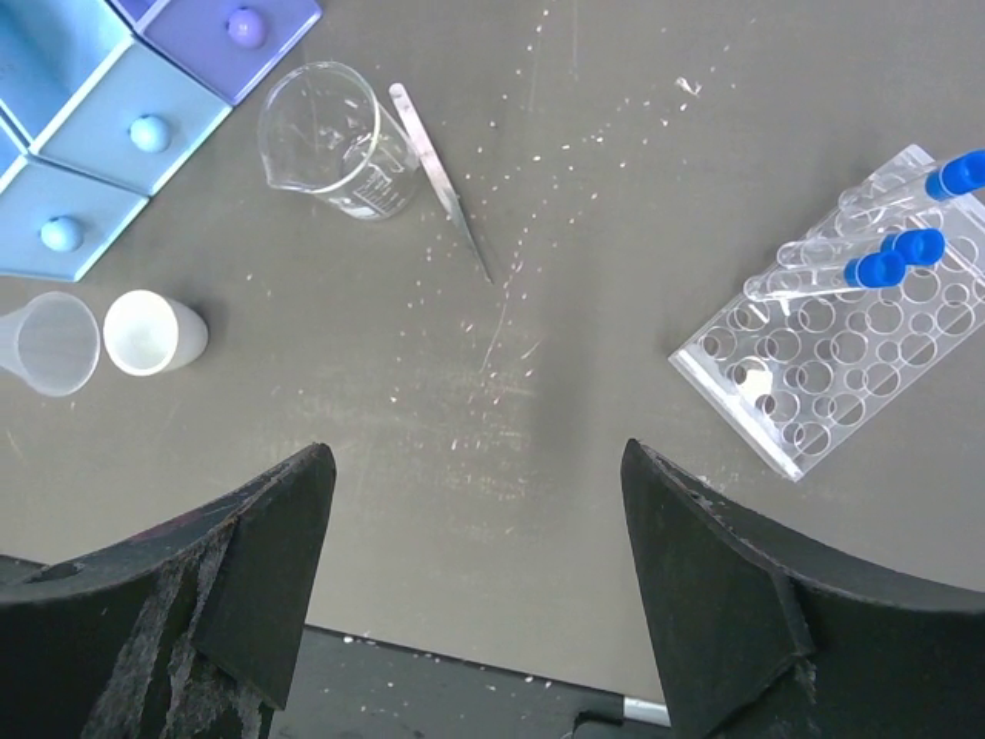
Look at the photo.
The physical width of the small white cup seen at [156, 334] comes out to 5 cm.
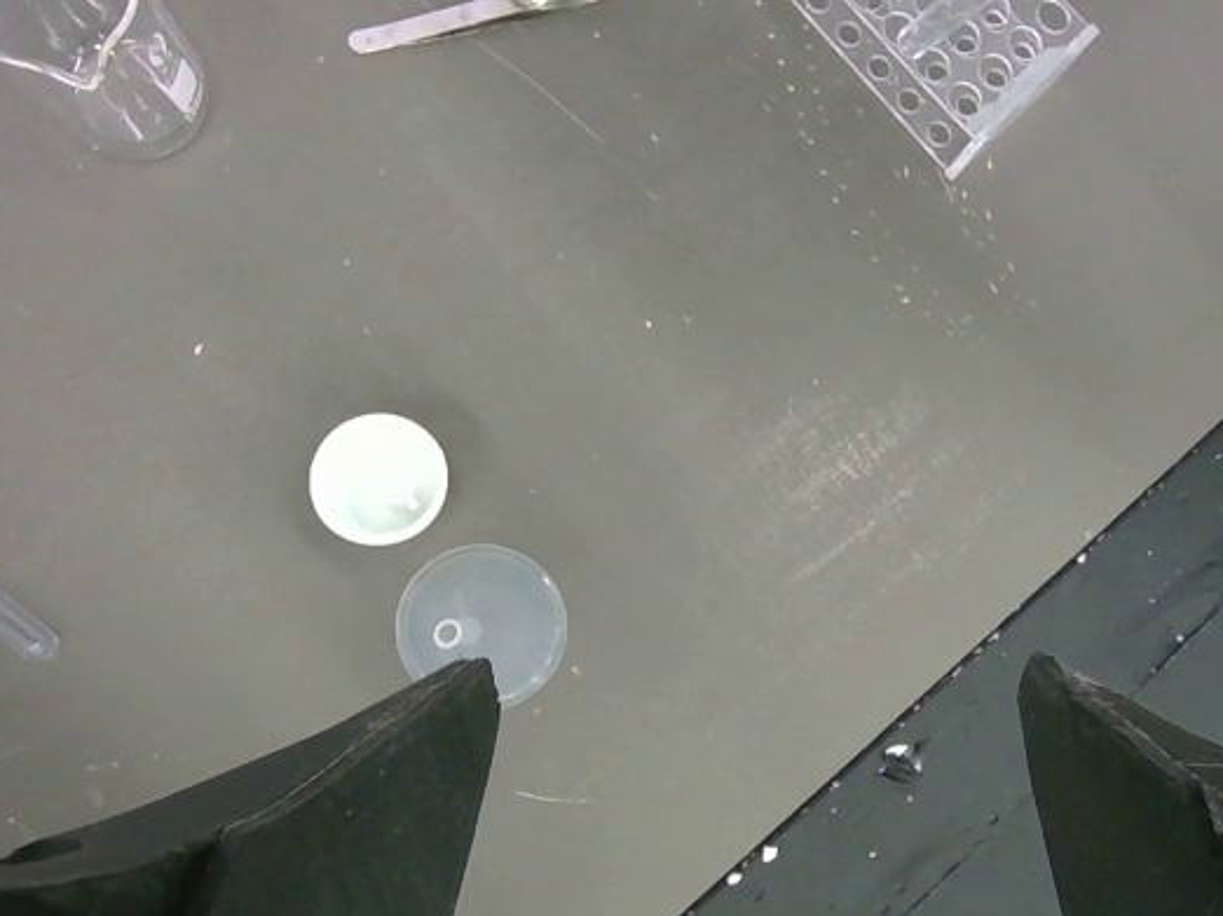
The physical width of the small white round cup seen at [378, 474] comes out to 4 cm.
